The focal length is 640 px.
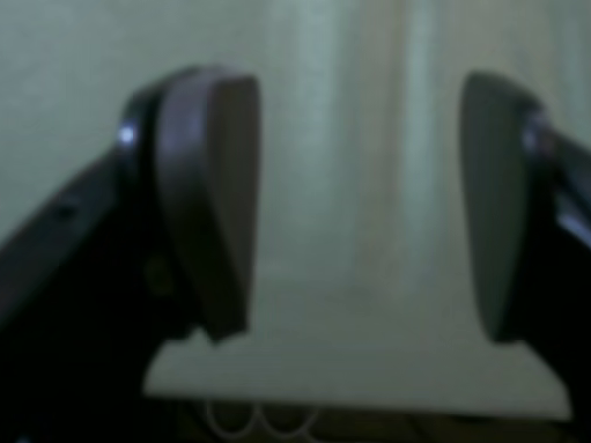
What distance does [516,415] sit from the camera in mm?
233

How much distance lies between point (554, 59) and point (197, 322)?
0.685 ft

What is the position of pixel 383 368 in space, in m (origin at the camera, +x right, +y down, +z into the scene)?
(0.033, 0.053, 0.235)

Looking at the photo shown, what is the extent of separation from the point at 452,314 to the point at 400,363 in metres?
0.03

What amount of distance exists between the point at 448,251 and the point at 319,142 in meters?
0.07

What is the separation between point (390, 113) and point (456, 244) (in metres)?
0.06

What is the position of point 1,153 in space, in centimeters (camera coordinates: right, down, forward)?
(-10.7, -2.6, 24.3)

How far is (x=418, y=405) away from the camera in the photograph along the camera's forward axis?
0.23 meters

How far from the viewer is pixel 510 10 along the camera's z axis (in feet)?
0.82

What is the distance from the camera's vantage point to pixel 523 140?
0.278ft

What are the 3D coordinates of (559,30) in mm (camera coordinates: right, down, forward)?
(110, -79, 248)

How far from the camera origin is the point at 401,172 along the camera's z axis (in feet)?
0.80

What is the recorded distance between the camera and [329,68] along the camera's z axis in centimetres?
24.7

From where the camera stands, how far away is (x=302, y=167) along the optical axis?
0.799ft

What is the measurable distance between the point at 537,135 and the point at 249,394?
0.17 meters

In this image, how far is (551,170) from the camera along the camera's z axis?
8.2cm

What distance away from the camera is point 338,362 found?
23.6cm

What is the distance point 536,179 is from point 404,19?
185mm
